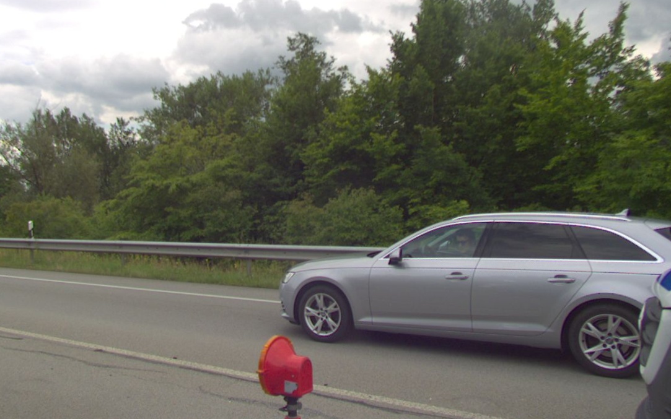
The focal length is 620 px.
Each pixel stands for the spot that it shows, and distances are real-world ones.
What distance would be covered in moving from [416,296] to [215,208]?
42.5 ft

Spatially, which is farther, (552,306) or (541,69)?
(541,69)

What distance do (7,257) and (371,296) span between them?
17.1 m

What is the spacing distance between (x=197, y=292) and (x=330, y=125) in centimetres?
903

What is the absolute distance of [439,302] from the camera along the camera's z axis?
640 centimetres

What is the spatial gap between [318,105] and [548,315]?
53.8 feet

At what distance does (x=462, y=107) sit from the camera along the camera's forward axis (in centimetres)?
1795

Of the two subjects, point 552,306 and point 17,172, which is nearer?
point 552,306

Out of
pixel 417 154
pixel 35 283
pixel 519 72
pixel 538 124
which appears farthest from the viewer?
pixel 417 154

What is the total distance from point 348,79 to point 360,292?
15323mm

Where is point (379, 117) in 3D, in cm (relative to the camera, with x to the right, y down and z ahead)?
(117, -248, 1749)

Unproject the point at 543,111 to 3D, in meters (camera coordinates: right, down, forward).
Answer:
(4.82, -2.25, 15.44)

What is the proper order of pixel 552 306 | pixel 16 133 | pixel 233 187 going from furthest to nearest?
pixel 16 133 → pixel 233 187 → pixel 552 306

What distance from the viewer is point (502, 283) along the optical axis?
241 inches

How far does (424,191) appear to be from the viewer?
17.6 meters

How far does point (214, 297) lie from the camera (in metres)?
10.7

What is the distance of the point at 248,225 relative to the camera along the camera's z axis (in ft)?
61.2

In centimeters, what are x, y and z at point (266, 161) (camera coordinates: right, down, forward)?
(-246, -165, 2193)

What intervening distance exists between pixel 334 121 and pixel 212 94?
61.3 metres

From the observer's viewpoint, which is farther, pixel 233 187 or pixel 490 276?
pixel 233 187

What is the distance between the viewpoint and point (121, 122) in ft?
246

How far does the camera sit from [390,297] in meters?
6.67

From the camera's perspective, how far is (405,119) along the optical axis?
1903 centimetres
